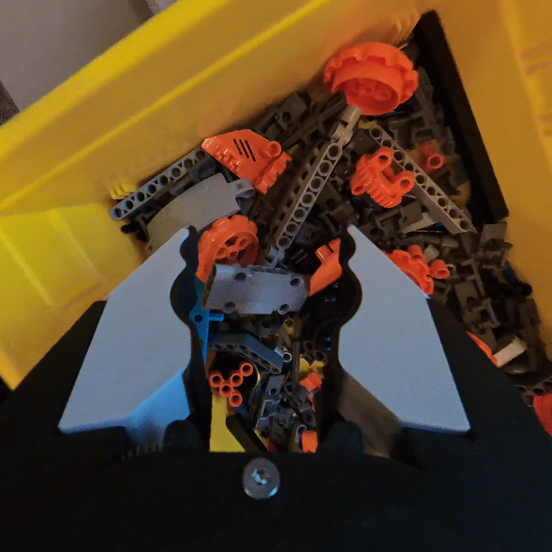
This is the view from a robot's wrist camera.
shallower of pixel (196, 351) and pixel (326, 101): pixel (196, 351)
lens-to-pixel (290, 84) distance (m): 0.138
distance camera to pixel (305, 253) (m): 0.159
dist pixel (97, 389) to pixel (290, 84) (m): 0.138
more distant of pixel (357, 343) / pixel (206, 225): pixel (206, 225)
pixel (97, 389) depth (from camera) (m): 0.069
